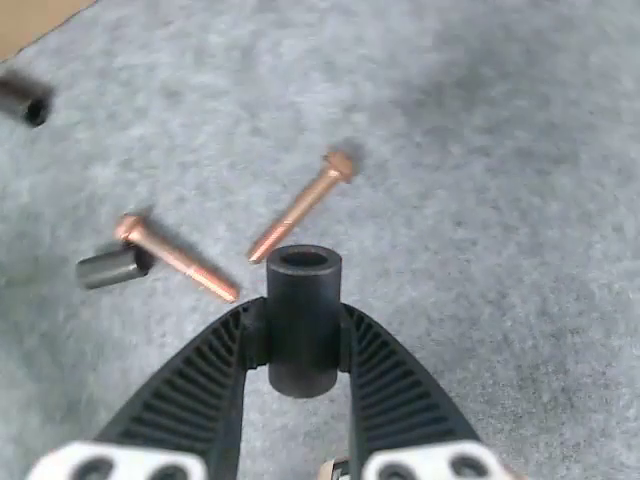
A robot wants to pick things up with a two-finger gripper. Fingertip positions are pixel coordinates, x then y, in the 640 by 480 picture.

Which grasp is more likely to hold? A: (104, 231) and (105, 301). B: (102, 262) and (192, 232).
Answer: A

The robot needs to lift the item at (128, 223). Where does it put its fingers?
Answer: [[143, 201], [144, 295]]

